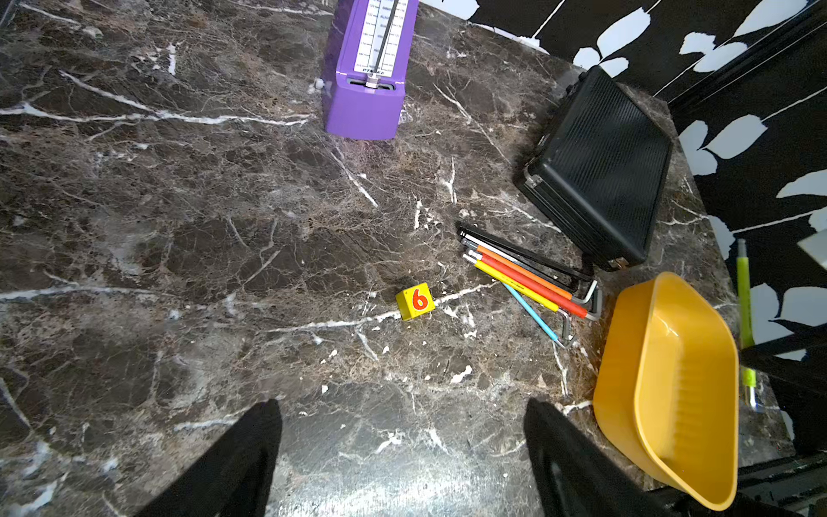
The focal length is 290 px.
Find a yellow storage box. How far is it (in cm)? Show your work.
Position in the image: (667, 379)
Endpoints: (595, 391), (738, 392)
Size in the image = √((738 - 595)² + (392 - 391)²) = 143 px
Real size ≈ 19.1 cm
Depth = focal length · real size / size in the image = 290 · 19.1 / 143 = 38.7 cm
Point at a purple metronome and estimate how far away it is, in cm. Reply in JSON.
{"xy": [371, 31], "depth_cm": 27.5}
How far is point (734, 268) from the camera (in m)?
0.60
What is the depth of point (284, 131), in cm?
33.3
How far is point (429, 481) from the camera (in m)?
0.28
